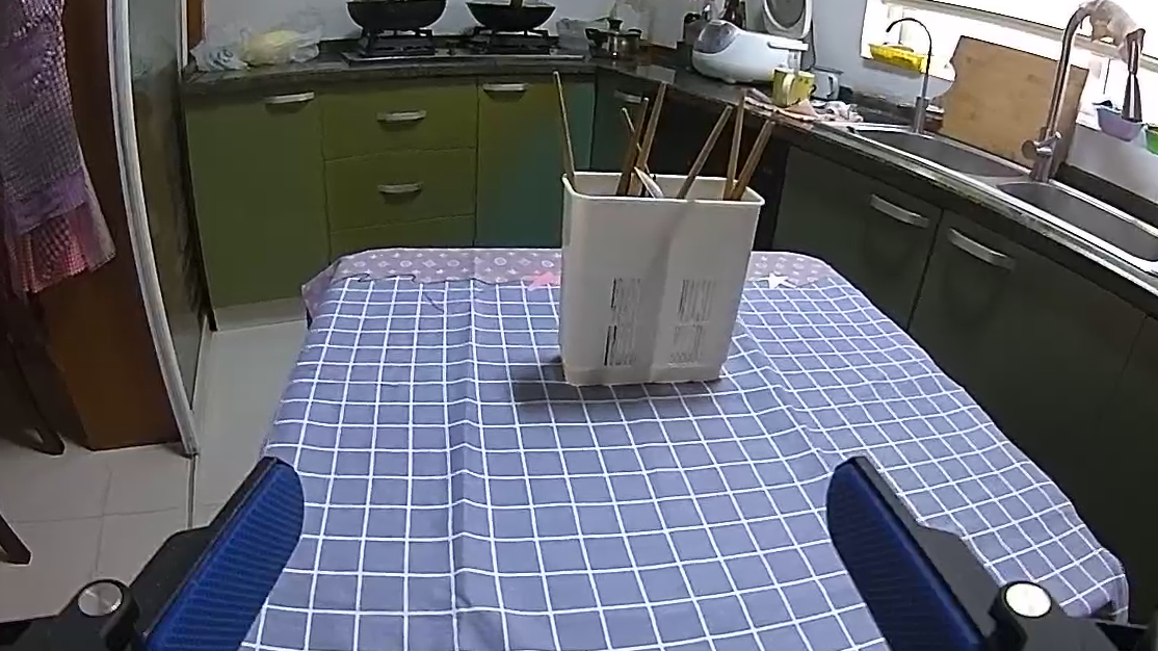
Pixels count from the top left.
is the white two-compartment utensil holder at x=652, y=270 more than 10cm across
Yes.
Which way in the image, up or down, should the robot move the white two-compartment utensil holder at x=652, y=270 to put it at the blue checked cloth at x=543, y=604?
Down.
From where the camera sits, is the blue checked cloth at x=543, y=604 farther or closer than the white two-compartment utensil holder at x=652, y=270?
Closer.
